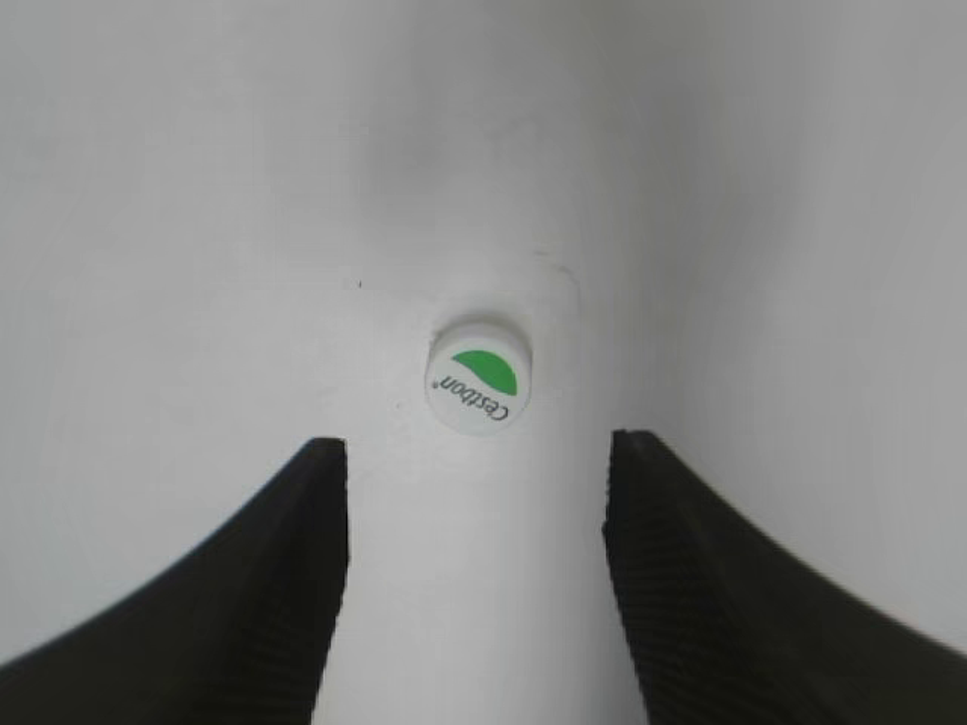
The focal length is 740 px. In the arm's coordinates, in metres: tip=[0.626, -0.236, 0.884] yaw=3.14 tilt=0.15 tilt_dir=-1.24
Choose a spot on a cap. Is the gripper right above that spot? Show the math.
Cap: at (479, 381)
Where the gripper would land: (489, 343)
Gap right in the picture ≈ -0.003 m
Gap up in the picture ≈ -0.011 m
Picture right, in the arm's axes = (cos(yaw), sin(yaw)) = (cos(3.14), sin(3.14)) = (-1.000, 0.002)
Picture up, in the arm's axes = (-sin(yaw), cos(yaw)) = (-0.002, -1.000)
Move = gap right × picture right + gap up × picture up = -0.003 × (-1.000, 0.002) + (-0.011) × (-0.002, -1.000) = (0.003, 0.011) m
Target = tip + move = (0.626, -0.236) + (0.003, 0.011) = (0.629, -0.225) m
Length of the move = √(0.003² + 0.011²) = 0.011 m
Lined up (within 0.02 m)? 0.011 < 0.02, so yes
